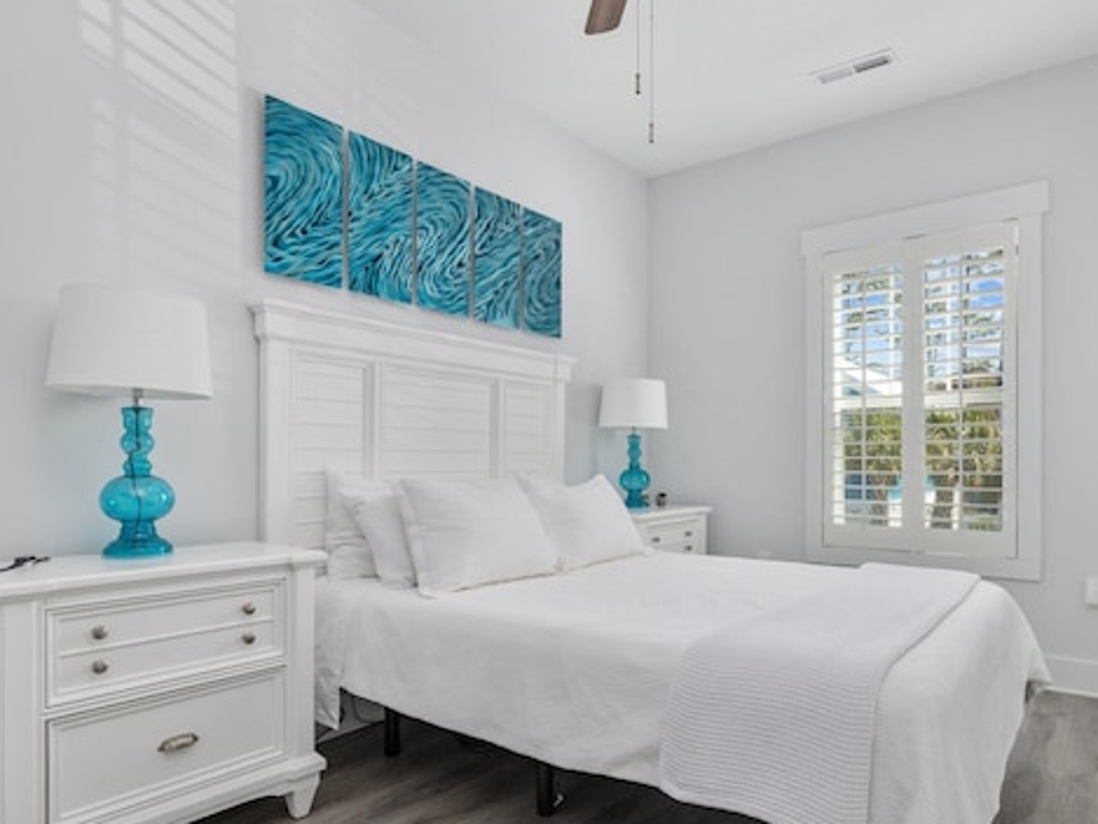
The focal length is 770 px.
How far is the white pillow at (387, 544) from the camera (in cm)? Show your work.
Endpoints: (372, 492), (401, 588)
True span: about 35.6 cm
Apparent span = sqrt((401 - 372)^2 + (588 - 492)^2) = 100 px
Depth = focal length * true span / apparent span = 770 * 35.6 / 100 = 274.1 cm
